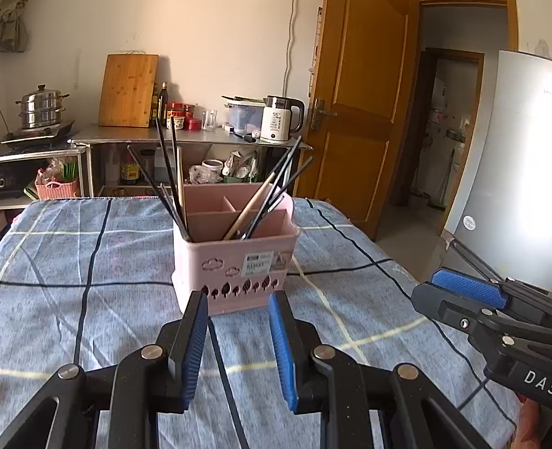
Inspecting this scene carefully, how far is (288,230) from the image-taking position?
1.230 ft

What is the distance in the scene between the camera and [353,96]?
151.4 cm

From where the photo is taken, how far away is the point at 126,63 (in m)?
1.230

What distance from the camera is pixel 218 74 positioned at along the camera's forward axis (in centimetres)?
151.0

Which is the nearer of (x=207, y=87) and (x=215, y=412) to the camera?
(x=215, y=412)

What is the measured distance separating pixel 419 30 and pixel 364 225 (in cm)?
154.8

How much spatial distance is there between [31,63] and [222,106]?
50.49 inches

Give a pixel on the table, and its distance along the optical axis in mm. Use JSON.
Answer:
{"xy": [61, 317], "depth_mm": 261}

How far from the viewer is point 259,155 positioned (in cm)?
174.4

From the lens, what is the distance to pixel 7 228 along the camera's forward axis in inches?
40.77

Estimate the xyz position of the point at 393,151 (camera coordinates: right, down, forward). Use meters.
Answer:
(0.853, -0.513, 1.842)

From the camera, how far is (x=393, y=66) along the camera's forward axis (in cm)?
151.3

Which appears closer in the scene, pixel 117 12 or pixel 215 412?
pixel 215 412

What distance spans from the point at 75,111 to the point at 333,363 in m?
1.812

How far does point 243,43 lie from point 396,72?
100.4cm

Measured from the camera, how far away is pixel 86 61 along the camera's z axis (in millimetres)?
1142

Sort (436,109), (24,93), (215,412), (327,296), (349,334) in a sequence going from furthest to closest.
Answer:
(436,109)
(24,93)
(327,296)
(349,334)
(215,412)

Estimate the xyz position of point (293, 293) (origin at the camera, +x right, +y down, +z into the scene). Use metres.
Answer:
(0.027, 0.103, 0.412)
